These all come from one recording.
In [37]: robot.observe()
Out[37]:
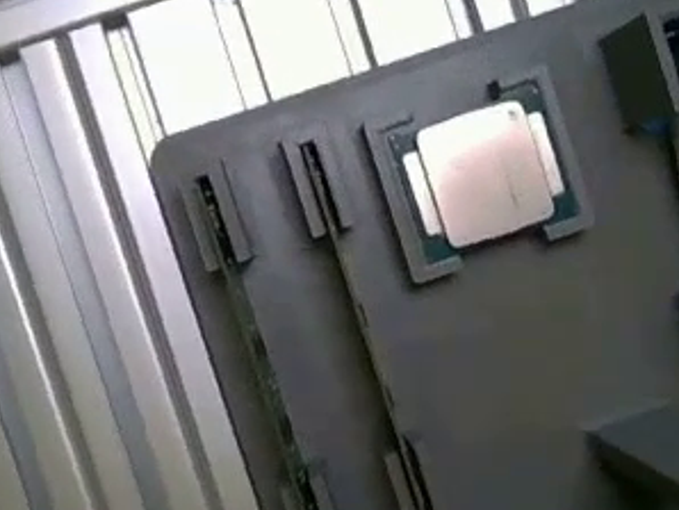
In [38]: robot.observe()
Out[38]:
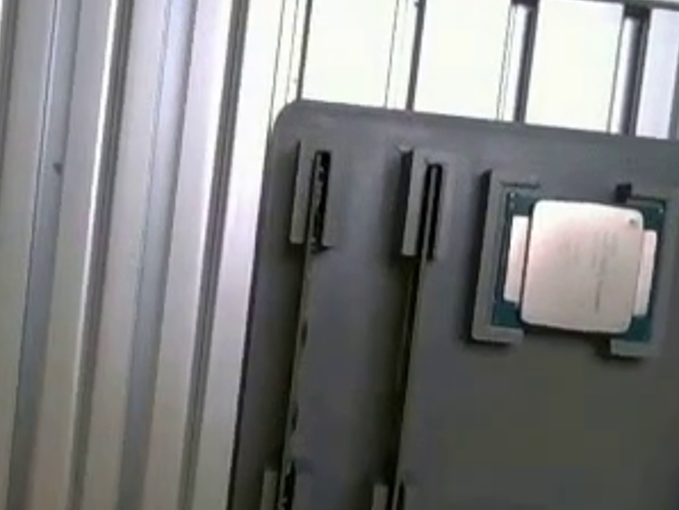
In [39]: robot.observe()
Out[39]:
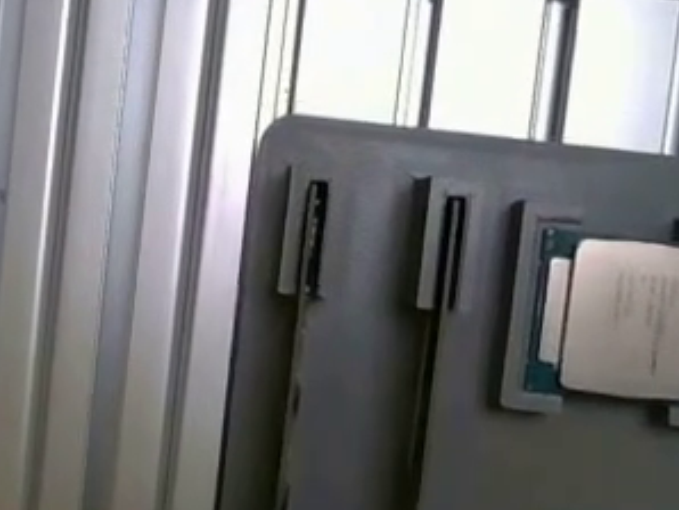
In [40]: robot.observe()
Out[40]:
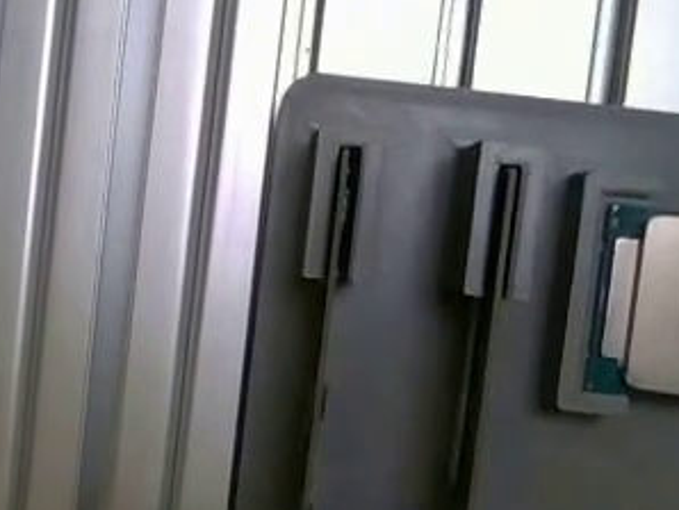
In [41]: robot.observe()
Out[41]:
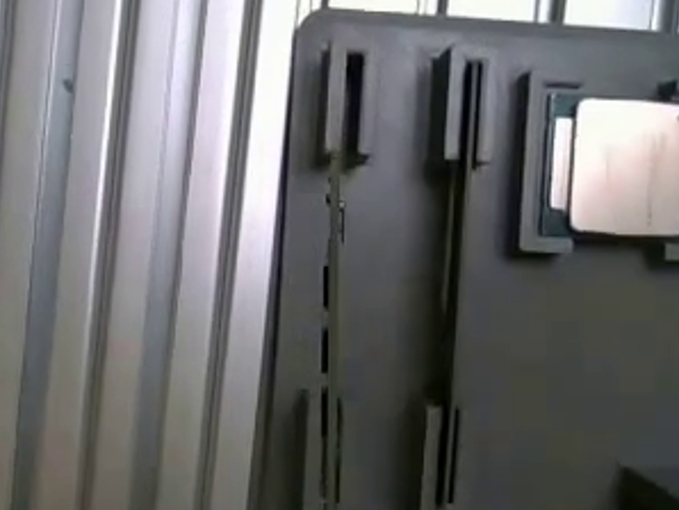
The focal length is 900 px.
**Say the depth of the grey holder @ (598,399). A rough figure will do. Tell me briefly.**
About 30 centimeters from the camera.

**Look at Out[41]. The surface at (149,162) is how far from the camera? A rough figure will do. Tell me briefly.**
Roughly 29 centimeters.

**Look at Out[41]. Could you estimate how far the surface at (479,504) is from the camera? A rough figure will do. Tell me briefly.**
I'd estimate 30 centimeters.

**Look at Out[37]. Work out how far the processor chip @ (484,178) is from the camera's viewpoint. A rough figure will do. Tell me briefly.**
I'd estimate 31 centimeters.

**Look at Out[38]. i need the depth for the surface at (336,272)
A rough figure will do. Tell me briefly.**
31 centimeters from the camera.

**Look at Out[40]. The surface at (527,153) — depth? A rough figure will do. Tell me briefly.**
About 21 centimeters.

